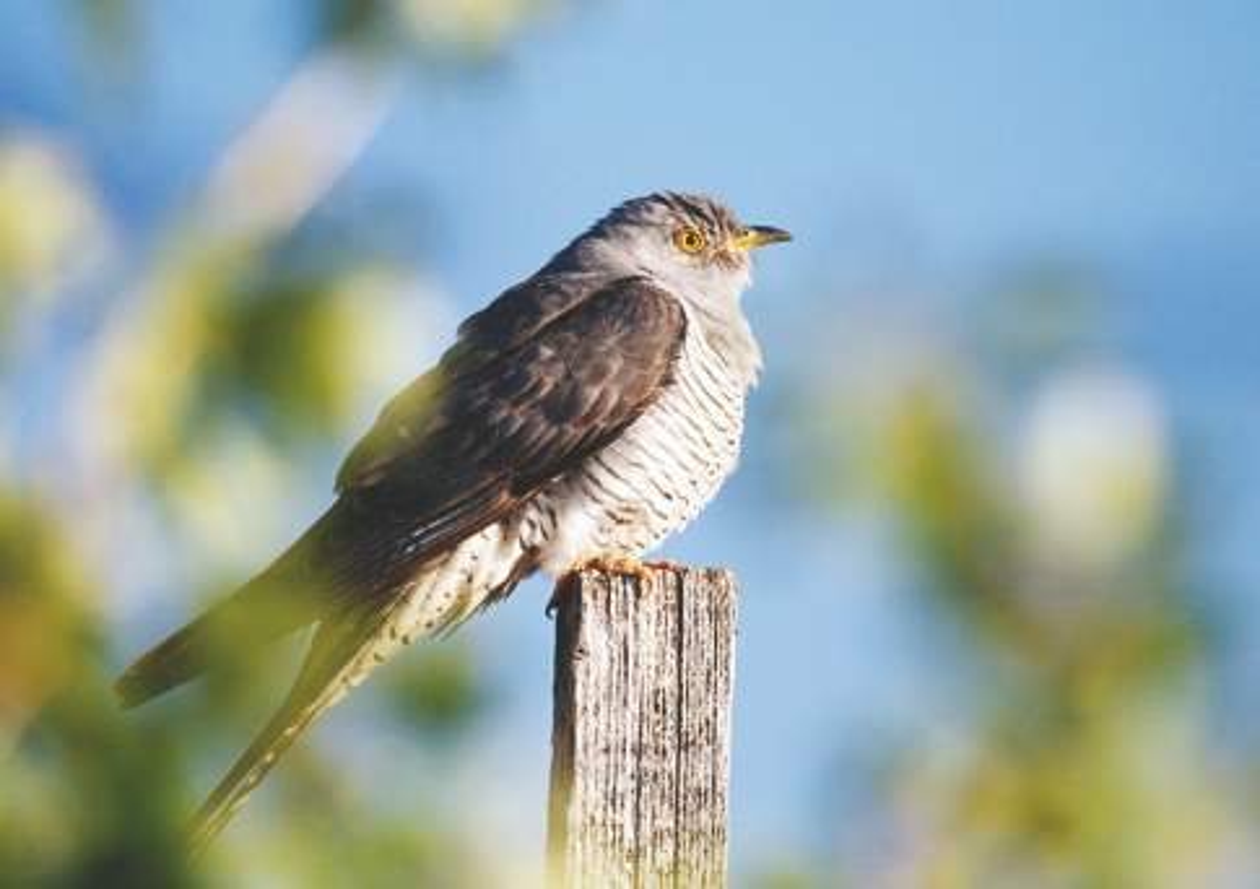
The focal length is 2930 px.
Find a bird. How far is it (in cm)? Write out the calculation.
Pixel: (505, 463)
Edges: (193, 822), (780, 230)
Apparent span = √((780 − 193)² + (822 − 230)²) = 834 px
Physical span ≈ 31.0 cm
Depth = focal length × physical span / apparent span = 2930 × 31.0 / 834 = 108.9 cm
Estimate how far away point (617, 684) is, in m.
0.733
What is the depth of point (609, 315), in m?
1.141
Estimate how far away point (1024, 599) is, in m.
0.517
